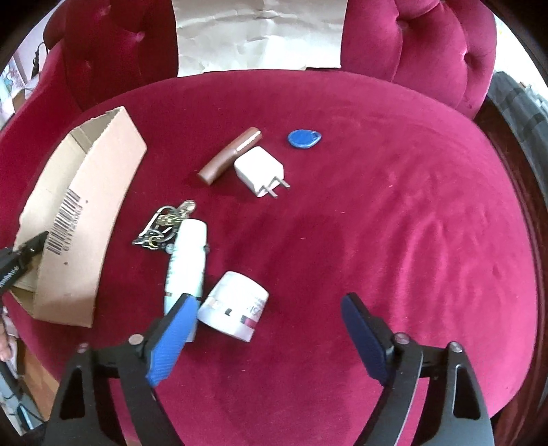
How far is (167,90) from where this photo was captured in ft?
0.903

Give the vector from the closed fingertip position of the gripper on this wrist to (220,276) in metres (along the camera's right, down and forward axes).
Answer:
(-0.039, -0.008, 0.026)

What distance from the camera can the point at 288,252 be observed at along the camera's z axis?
0.524 feet

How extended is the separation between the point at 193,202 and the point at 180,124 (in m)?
0.133

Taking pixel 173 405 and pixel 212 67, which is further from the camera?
pixel 212 67

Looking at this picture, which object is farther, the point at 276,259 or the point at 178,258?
the point at 276,259

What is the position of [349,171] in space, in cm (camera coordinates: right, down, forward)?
(7.5, -6.3, 18.5)

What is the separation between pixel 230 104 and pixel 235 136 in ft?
0.237

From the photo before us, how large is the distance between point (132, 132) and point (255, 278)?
192 mm

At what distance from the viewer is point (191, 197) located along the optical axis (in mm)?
181

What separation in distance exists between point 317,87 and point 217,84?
6.11 inches

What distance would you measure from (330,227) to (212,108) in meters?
0.214

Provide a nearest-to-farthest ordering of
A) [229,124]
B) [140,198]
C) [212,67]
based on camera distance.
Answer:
[140,198] → [229,124] → [212,67]

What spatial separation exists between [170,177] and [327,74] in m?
0.300

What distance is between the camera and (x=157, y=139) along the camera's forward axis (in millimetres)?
217

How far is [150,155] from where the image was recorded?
20.6 cm

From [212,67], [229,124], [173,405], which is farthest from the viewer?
[212,67]

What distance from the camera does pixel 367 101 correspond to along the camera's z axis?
233 millimetres

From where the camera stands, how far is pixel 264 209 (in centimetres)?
17.4

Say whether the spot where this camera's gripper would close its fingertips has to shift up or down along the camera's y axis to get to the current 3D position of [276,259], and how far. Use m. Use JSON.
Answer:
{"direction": "up", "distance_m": 0.020}

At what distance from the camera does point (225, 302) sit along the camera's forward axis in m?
0.119

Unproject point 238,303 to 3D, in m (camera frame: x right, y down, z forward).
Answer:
(-0.019, 0.038, 0.119)

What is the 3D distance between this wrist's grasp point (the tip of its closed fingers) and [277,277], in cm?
2.5

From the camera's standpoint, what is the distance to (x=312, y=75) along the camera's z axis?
262mm

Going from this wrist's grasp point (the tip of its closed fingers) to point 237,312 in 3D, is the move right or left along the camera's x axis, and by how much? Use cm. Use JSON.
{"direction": "left", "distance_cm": 2.1}

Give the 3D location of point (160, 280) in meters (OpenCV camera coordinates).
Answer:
(-0.091, 0.035, 0.154)

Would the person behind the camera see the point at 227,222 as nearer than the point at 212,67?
Yes
